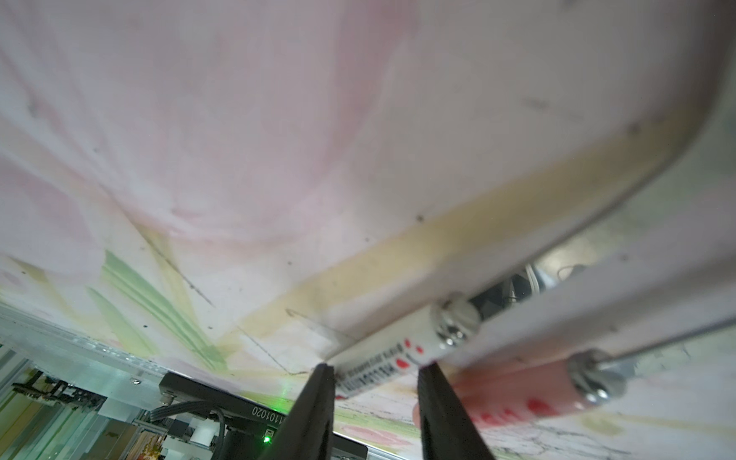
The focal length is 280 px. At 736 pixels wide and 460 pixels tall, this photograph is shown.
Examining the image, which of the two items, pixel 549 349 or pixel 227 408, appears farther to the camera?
pixel 227 408

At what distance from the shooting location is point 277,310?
8.9 cm

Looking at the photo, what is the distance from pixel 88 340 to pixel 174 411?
0.081 metres

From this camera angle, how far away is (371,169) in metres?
0.041

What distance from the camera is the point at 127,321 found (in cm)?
14.5

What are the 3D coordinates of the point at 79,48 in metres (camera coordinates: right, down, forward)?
(-0.040, -0.023, 0.039)

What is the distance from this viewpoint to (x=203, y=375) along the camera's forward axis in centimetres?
20.9

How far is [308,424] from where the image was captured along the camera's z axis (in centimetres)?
7.0

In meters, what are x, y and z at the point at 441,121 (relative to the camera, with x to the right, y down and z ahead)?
(0.009, -0.013, 0.034)

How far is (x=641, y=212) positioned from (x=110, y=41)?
0.072 metres

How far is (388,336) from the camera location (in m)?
0.070

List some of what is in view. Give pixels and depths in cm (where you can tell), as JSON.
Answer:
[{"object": "pink handle", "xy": [515, 393]}, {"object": "mat", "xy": [239, 147], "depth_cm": 4.5}, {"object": "white handle", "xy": [387, 356], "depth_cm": 7.1}]

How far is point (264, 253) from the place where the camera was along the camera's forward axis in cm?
6.7

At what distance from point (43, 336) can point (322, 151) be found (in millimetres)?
336

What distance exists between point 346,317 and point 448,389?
0.034 meters

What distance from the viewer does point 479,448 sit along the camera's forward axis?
6.2 cm

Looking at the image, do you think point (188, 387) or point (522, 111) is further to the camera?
point (188, 387)

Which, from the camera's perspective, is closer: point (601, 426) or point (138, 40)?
point (138, 40)
